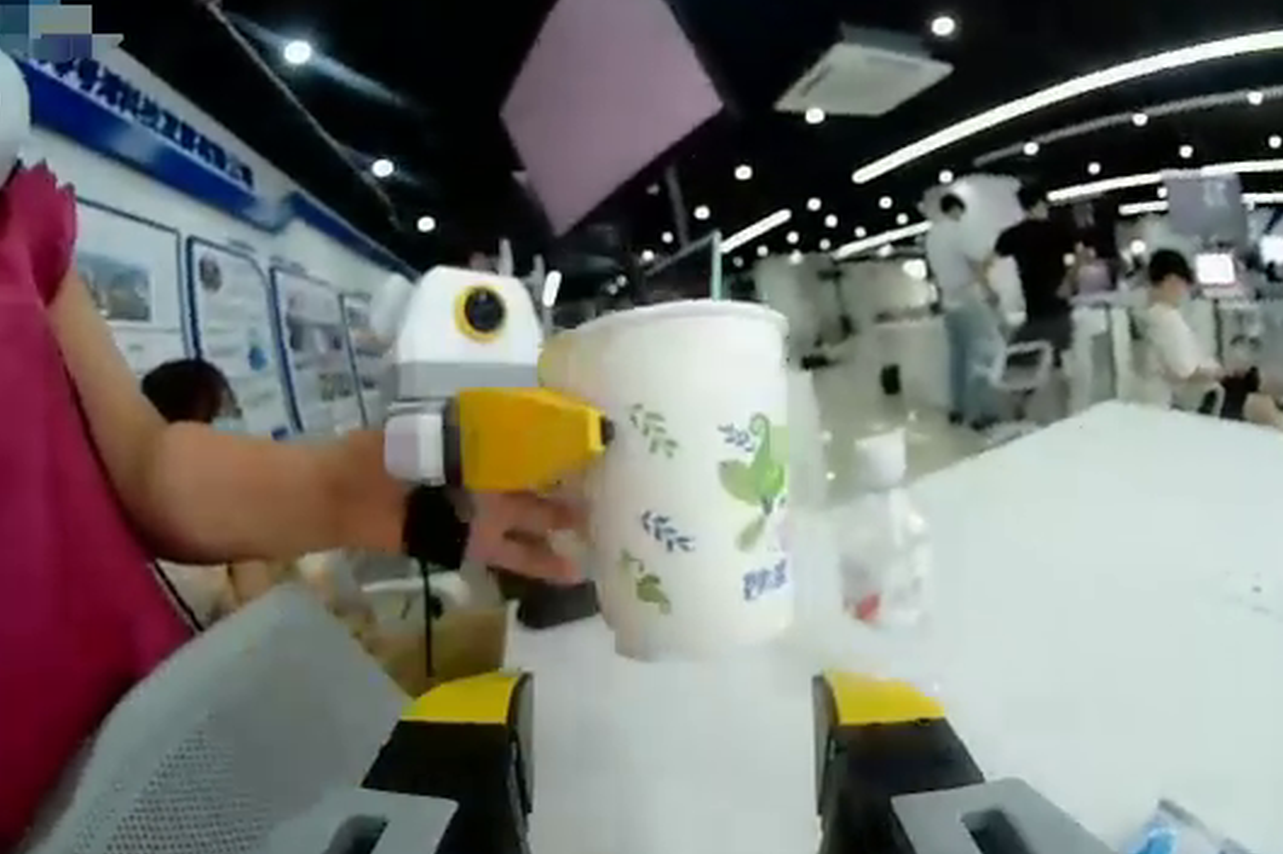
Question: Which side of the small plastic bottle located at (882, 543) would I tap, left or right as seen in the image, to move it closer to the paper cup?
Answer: right

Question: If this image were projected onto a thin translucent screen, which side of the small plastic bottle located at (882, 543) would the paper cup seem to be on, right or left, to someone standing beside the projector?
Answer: left

